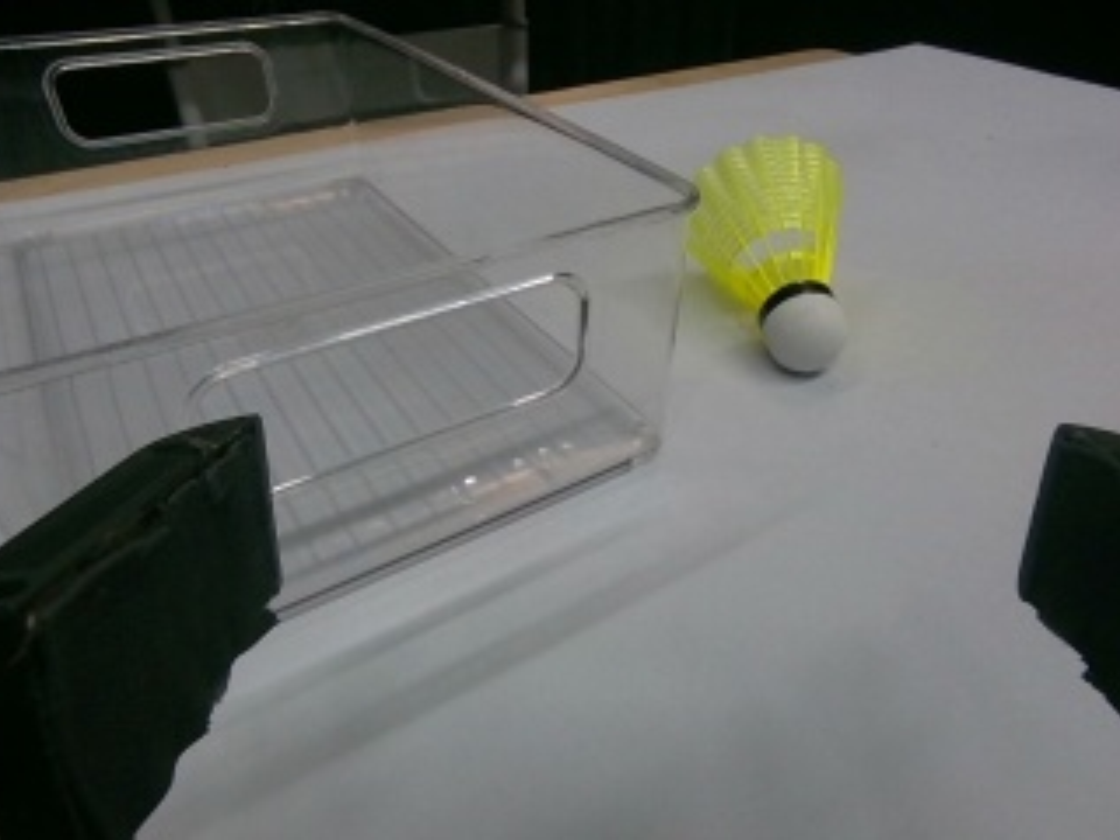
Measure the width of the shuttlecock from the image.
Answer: 4.9 cm.
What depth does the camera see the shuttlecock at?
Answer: 26.8 cm.
